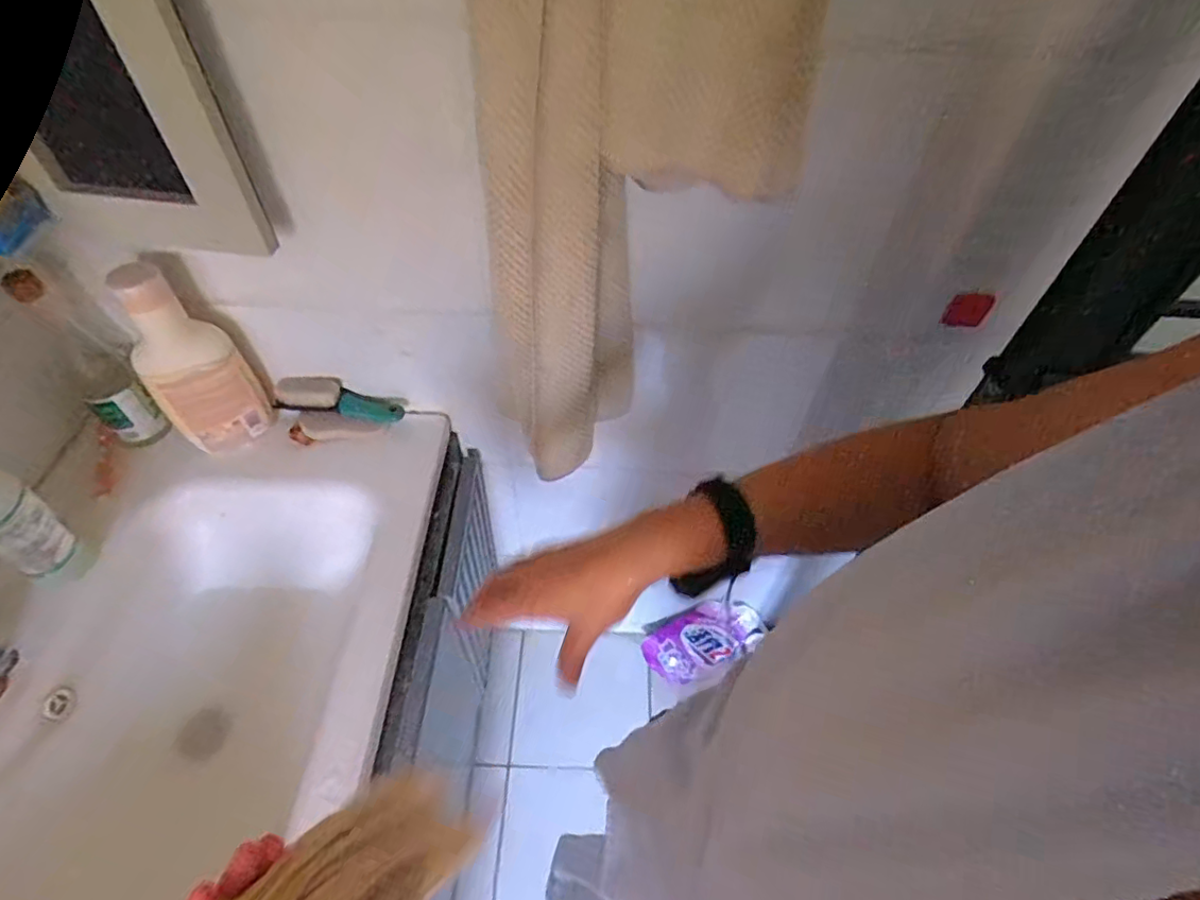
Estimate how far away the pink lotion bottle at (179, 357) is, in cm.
71.8
